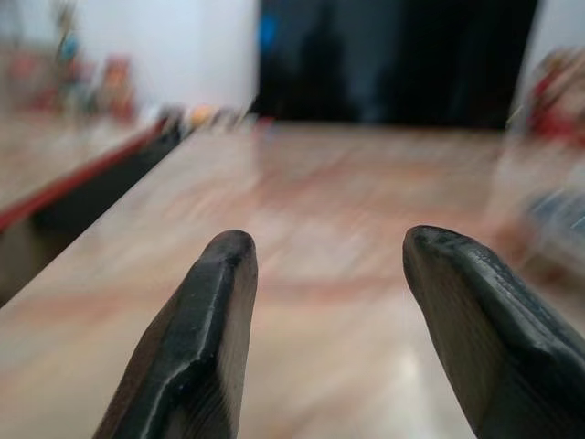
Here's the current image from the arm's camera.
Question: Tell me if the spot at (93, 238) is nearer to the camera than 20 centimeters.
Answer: No.

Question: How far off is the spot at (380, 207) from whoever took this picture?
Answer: Roughly 43.9 centimeters.

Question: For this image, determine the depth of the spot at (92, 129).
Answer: Roughly 111.0 centimeters.

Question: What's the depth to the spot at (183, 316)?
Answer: Roughly 6.3 centimeters.

